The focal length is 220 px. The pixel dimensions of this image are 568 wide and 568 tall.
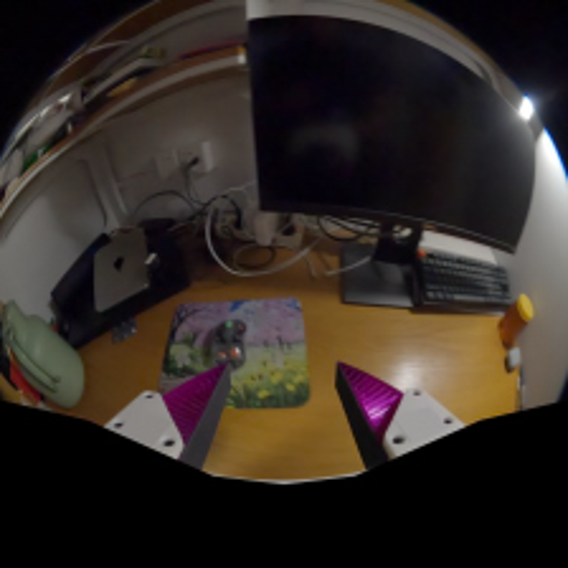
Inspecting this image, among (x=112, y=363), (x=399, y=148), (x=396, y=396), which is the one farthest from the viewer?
(x=112, y=363)

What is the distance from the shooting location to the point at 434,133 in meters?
0.193

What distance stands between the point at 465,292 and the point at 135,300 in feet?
2.434

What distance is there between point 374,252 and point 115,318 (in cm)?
61.6

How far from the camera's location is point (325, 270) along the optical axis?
1.638ft

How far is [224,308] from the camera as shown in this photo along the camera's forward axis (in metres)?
0.434

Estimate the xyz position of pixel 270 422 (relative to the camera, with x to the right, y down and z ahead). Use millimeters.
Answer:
(-22, 213, 291)

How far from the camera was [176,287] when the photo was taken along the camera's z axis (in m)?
0.451

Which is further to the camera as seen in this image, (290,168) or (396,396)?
(290,168)

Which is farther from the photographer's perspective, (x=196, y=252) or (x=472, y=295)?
(x=196, y=252)

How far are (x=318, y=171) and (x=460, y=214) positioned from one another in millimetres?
251

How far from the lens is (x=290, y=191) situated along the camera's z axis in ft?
0.992

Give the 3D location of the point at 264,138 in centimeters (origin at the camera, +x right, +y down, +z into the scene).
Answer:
(-2.6, -19.4, 25.0)

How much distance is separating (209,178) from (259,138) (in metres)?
0.378

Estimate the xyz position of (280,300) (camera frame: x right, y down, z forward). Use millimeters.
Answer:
(-8, 35, 444)

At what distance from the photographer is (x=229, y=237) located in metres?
0.583

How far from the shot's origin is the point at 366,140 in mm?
232

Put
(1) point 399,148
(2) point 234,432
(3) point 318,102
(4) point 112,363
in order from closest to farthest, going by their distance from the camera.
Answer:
(3) point 318,102
(1) point 399,148
(2) point 234,432
(4) point 112,363

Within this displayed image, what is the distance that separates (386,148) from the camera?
0.763ft

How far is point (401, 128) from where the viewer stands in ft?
0.673

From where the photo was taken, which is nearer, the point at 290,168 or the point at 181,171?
the point at 290,168

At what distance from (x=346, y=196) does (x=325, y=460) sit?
392 mm

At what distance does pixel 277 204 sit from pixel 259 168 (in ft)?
0.201
